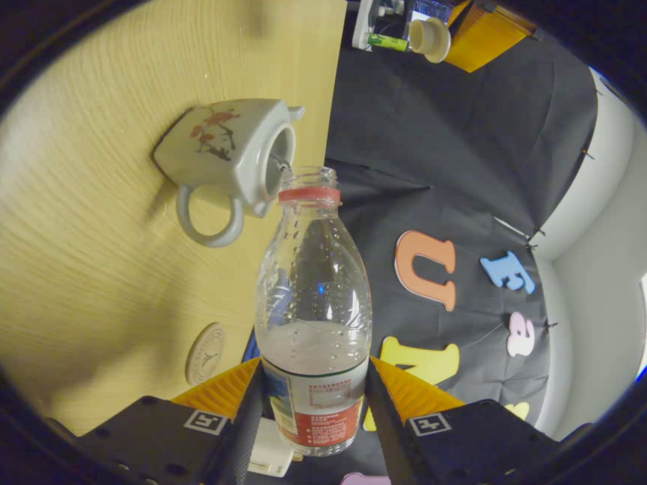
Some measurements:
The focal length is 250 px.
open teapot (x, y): (224, 156)
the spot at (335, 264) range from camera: 0.105 meters
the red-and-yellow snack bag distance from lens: Not visible
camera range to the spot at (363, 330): 0.106 meters
